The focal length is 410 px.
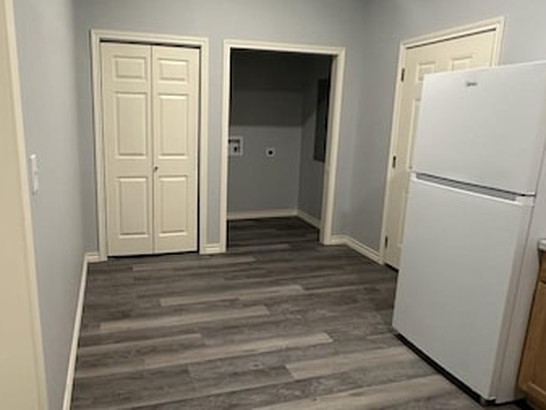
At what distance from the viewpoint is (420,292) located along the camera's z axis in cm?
264

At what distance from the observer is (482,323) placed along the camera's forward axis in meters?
2.26

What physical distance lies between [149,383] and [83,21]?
296cm

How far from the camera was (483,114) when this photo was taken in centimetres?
219

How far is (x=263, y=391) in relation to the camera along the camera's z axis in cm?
223

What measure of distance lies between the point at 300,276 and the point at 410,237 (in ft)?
4.35

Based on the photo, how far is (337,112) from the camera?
4390 mm

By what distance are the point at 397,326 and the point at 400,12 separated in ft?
9.02

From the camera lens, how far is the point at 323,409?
2.14 m

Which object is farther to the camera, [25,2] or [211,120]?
[211,120]

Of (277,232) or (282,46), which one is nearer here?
(282,46)

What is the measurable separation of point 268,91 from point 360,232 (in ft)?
7.39

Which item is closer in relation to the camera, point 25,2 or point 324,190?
point 25,2

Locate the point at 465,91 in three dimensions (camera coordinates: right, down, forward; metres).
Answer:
(0.99, -0.60, 2.29)

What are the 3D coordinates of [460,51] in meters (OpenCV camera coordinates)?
(1.38, -1.17, 3.28)

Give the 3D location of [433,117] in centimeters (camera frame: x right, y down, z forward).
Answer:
(91, -51, 251)

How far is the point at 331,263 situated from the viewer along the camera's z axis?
4159 mm

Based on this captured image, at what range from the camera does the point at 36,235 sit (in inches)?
52.6

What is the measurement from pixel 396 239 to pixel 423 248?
141 centimetres

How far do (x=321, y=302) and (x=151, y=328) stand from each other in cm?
134

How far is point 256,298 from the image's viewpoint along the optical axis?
327 cm

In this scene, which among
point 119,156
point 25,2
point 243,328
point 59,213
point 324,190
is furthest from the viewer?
point 324,190

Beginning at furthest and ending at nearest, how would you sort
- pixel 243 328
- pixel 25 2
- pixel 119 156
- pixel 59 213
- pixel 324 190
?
pixel 324 190, pixel 119 156, pixel 243 328, pixel 59 213, pixel 25 2
